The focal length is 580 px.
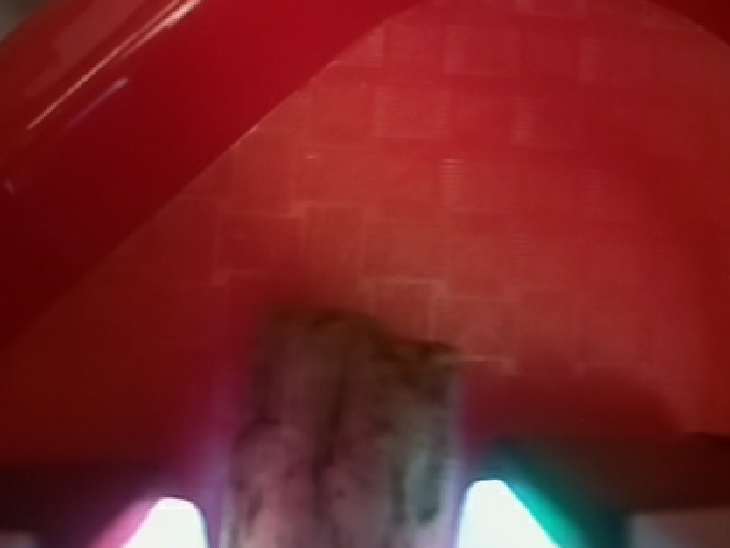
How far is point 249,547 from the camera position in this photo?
0.052 meters

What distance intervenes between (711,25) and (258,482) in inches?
2.58

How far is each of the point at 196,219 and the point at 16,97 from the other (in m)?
0.019

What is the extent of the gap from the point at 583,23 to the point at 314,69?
0.028m

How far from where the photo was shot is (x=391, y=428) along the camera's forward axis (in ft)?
0.174

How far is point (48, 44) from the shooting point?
0.041 metres

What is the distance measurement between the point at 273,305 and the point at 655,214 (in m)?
0.039

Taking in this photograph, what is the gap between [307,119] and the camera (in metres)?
0.056

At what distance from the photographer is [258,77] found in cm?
5.2

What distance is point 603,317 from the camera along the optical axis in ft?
0.192

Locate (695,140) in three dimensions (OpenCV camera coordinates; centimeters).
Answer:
(3.4, -1.4, 6.1)

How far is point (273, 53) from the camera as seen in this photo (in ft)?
0.167

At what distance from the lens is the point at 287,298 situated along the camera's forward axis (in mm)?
54

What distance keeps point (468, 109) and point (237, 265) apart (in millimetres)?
27

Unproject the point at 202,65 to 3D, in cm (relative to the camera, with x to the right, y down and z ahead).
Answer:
(-1.3, -1.7, 4.7)

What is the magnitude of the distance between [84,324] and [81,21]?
2.7cm

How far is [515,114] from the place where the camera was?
0.058 m

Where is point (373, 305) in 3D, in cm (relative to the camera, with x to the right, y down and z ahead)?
(0.1, 0.3, 5.5)
